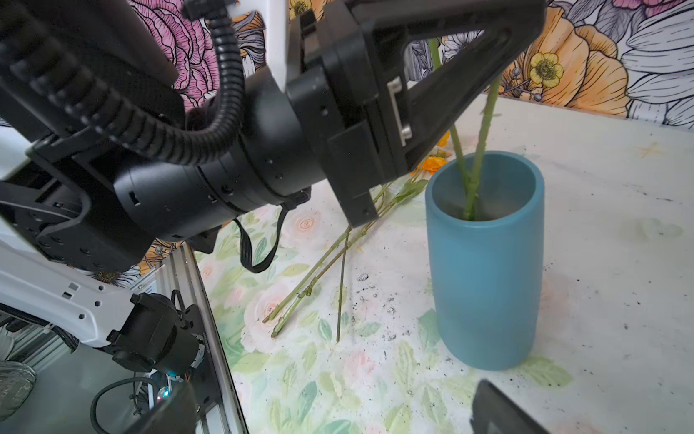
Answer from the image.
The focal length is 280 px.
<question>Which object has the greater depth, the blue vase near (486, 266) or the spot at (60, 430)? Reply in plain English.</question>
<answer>I'd go with the spot at (60, 430).</answer>
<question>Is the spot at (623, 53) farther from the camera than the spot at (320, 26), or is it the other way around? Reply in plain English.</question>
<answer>The spot at (623, 53) is more distant.</answer>
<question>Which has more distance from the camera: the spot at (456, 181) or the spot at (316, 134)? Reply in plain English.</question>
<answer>The spot at (456, 181) lies farther out.</answer>
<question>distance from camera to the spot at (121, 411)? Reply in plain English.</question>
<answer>The spot at (121, 411) sits about 416 mm away.</answer>
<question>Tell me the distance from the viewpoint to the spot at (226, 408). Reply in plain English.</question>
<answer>Around 375 mm.</answer>
